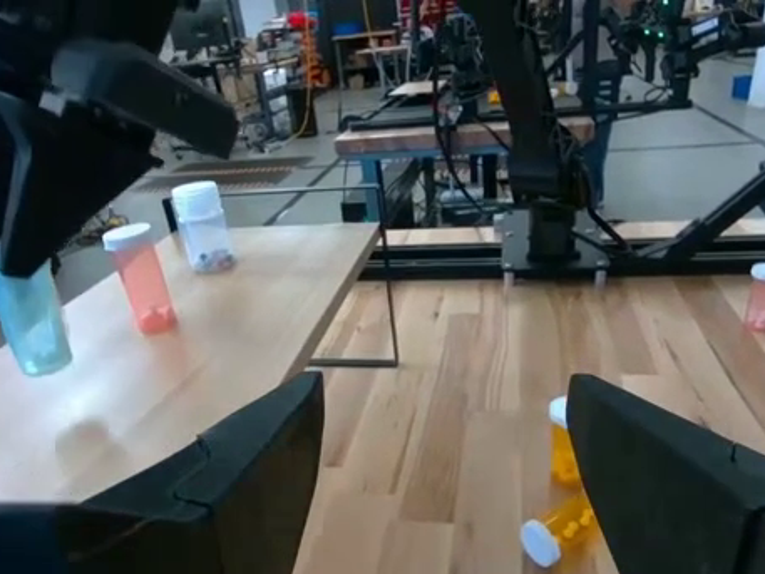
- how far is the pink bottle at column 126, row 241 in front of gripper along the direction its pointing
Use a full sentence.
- The fingertips would come level with the pink bottle at column 126, row 241 after a forward move of 21.1 centimetres.
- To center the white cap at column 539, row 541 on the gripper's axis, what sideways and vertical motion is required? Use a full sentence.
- To face the white cap at column 539, row 541 head-on, the hand should translate 6.9 centimetres to the right and 18.9 centimetres down.
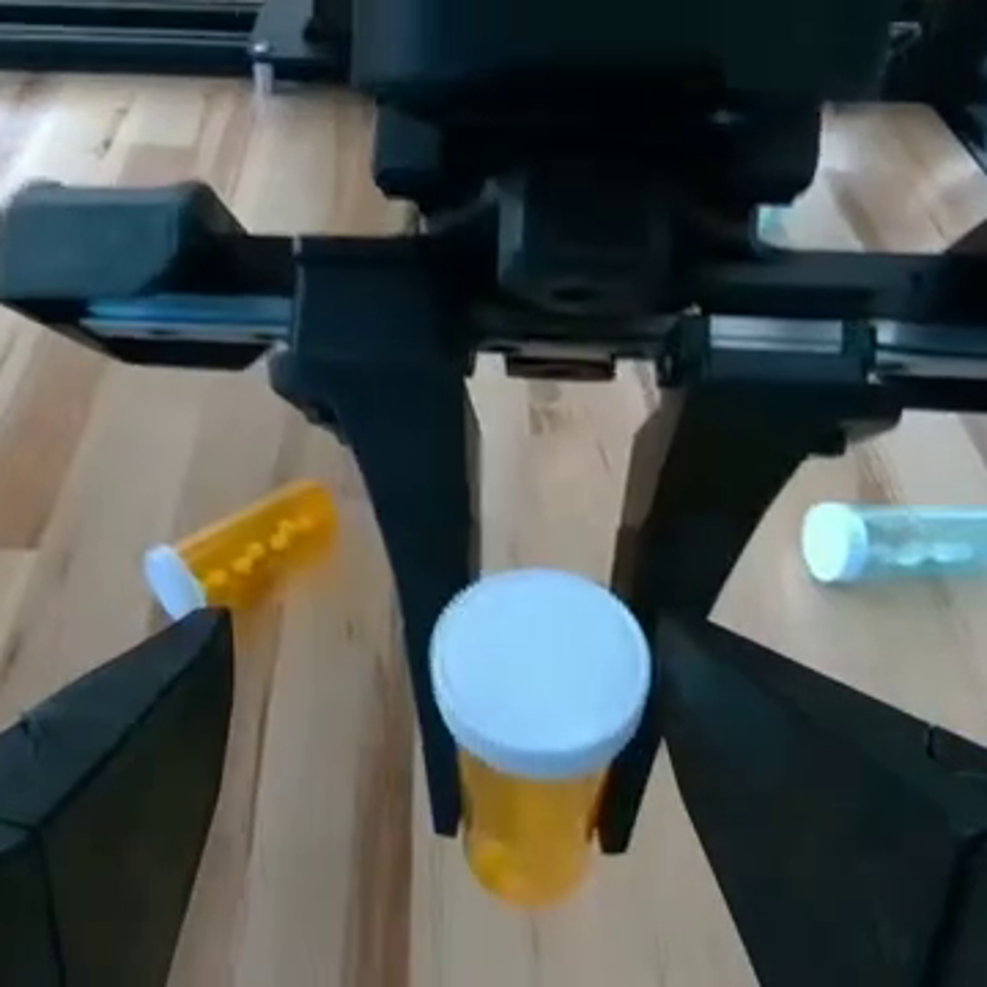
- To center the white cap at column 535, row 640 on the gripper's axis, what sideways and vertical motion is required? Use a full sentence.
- To face the white cap at column 535, row 640 head-on, the hand should translate 0.9 centimetres to the right and 0.1 centimetres up.
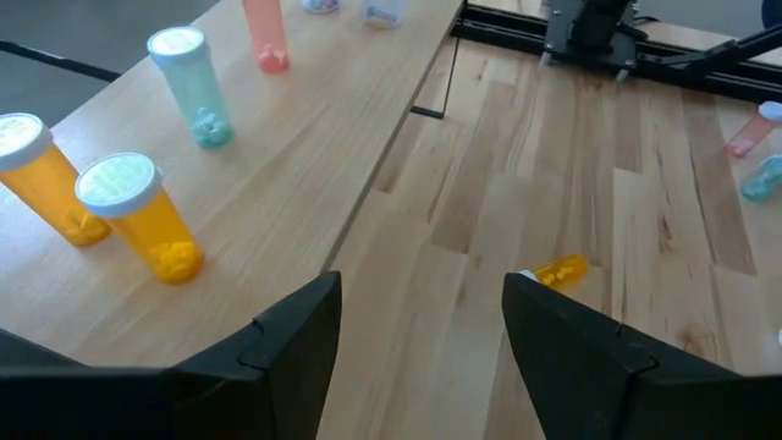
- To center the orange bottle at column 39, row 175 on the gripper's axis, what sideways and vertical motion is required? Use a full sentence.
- To face the orange bottle at column 39, row 175 head-on, the hand should translate 15.5 centimetres to the left and 1.9 centimetres up.
